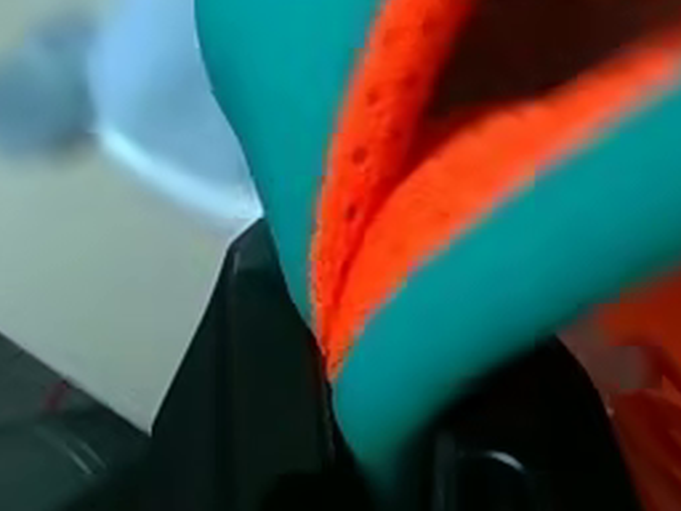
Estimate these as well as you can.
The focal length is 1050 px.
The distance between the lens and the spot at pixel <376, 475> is 9 cm.
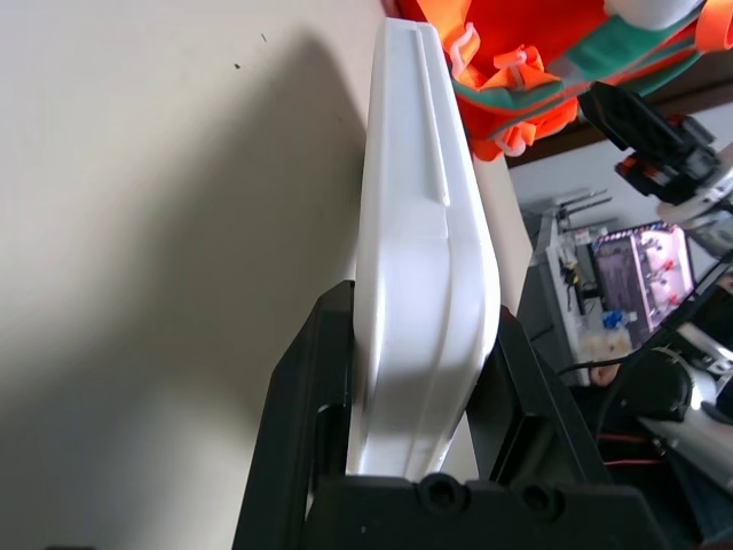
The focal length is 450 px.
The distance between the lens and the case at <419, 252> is 9 cm.
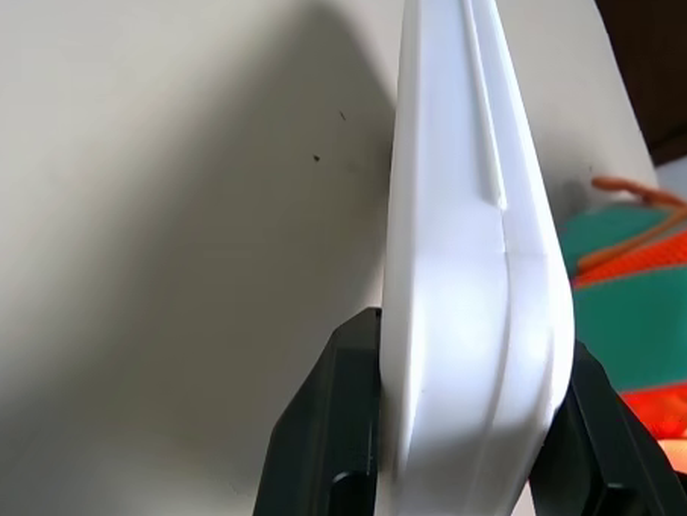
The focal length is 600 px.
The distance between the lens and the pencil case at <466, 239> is 10 cm.
